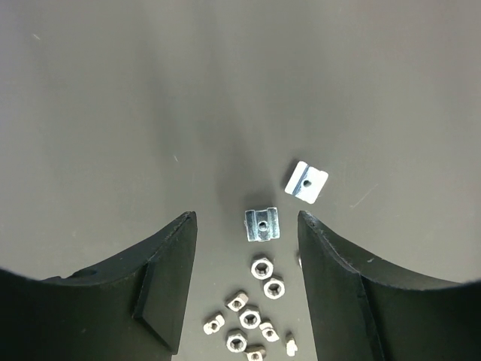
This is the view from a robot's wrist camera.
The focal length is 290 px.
Where along the depth axis is the little square silver nut at (261, 222), counting from the camera?
176 mm from the camera.
does the gripper's pointing line pass within 10 mm of the little square silver nut at (261, 222)
Yes or no?
no
How far is the fingertip position from the tiny silver hexagonal nut at (236, 341)?
Estimated at 102 mm.
